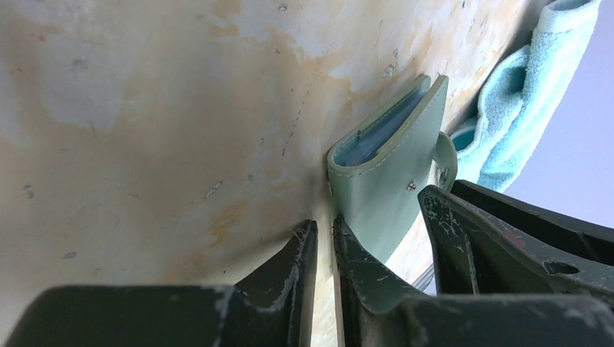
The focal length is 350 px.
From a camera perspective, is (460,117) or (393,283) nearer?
(393,283)

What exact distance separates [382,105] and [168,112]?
9.9cm

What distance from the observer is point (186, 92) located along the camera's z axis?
0.248ft

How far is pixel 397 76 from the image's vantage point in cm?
14.9

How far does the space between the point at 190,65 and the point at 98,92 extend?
0.018 metres

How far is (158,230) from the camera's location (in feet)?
0.286

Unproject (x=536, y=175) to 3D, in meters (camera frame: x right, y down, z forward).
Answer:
(0.377, 0.004, 0.554)

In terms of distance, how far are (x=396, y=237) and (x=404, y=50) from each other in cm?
10.8

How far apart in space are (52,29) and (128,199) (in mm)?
36

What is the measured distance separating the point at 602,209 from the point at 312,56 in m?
0.607

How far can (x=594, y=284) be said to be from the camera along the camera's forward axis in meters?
0.093

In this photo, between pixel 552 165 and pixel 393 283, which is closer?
pixel 393 283

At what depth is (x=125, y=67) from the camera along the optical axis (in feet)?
0.209

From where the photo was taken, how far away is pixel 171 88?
7.2 centimetres

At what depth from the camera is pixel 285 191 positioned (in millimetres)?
123

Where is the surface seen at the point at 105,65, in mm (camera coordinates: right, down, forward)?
(-34, -18, 61)

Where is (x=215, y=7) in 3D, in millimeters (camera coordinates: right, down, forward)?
(-18, -33, 71)

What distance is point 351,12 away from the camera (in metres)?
0.105

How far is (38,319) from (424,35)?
6.16 inches

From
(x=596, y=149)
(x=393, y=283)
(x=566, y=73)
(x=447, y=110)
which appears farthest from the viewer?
(x=596, y=149)

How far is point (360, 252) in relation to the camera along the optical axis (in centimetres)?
10.8

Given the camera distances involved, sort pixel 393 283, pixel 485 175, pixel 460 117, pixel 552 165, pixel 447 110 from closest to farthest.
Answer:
1. pixel 393 283
2. pixel 447 110
3. pixel 460 117
4. pixel 485 175
5. pixel 552 165

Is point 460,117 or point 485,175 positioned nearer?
point 460,117
